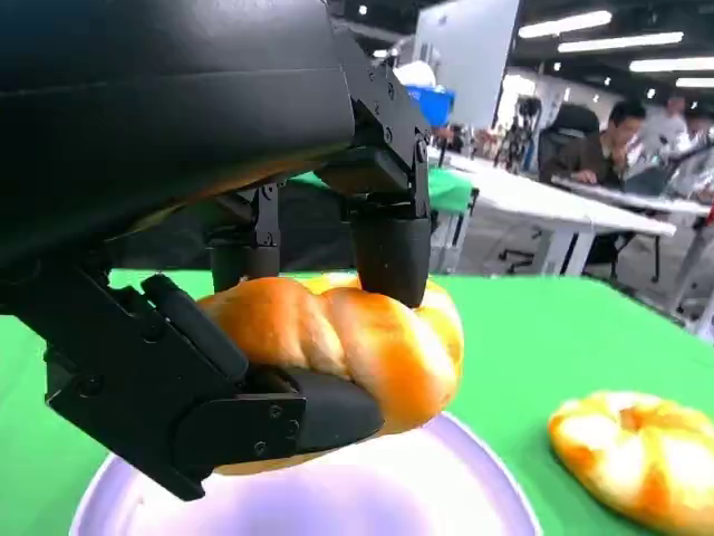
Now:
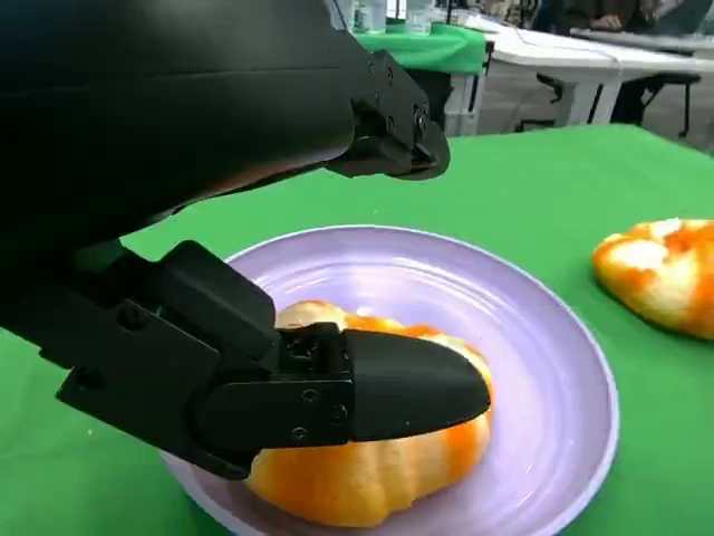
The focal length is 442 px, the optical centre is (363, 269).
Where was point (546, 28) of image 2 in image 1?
[530, 173]
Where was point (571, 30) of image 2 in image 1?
[552, 178]
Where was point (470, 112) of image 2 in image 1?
[453, 246]
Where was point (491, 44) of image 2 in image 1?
[476, 190]
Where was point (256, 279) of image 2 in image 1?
hidden
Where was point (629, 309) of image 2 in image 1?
[583, 485]
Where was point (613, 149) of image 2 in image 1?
[580, 303]
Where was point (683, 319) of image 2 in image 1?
[633, 506]
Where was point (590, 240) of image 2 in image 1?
[551, 401]
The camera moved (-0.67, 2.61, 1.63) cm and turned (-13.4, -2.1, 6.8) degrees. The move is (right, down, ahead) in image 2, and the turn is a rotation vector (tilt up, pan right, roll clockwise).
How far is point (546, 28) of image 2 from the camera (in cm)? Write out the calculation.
Match in image 1: (530, 173)
Lens distortion: small
Corrected for the turn = (530, 173) rotated by (13.4, 2.1, -6.8) degrees = (544, 31)
Shift in y = 31 - 28 = 3 px, too small to triangulate
Estimated depth: about 256.4 cm
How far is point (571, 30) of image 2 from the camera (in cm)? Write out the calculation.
Match in image 1: (552, 178)
Lens distortion: small
Corrected for the turn = (552, 178) rotated by (13.4, 2.1, -6.8) degrees = (569, 34)
Shift in y = 34 - 30 = 4 px, too small to triangulate
Estimated depth: about 232.7 cm
